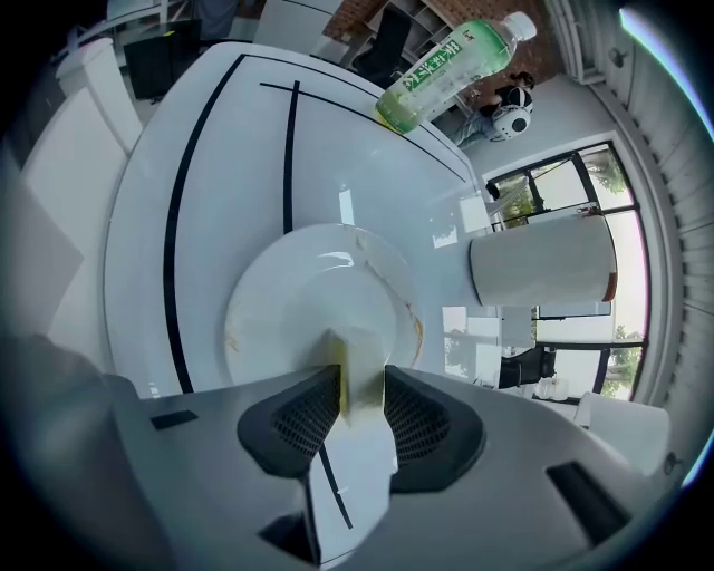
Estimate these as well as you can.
Operator: Say whether the point at x=261, y=194 is located less than 50 millimetres from the camera that shot this.
A: Yes
B: No
Robot: B
Operator: The point at x=404, y=180 or the point at x=261, y=204, which one's closer?
A: the point at x=404, y=180
B: the point at x=261, y=204
Robot: B
Operator: Tell me the distance between the camera and the point at x=434, y=240.
A: 183 millimetres
B: 41 millimetres
C: 19 millimetres
D: 86 millimetres
Robot: A
